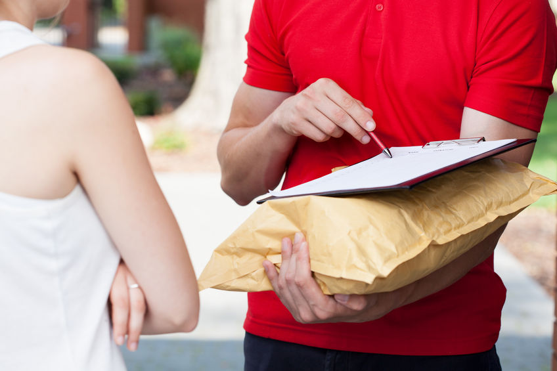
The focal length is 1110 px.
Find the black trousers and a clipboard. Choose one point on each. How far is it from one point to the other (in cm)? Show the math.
Black trousers: at (354, 360), depth ≈ 162.1 cm
Clipboard: at (402, 167), depth ≈ 134.8 cm
Gap in the image plane ≈ 28.2 cm
Depth gap = 162.1 − 134.8 = 27.3 cm
Total distance = √(gap in the image plane² + depth gap²) = √(28.2² + 27.3²) = 39.2 cm
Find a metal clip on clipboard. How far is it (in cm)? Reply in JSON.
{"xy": [454, 142], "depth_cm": 141.2}
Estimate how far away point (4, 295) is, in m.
1.20
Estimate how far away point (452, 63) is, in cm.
153.6
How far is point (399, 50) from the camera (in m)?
1.57
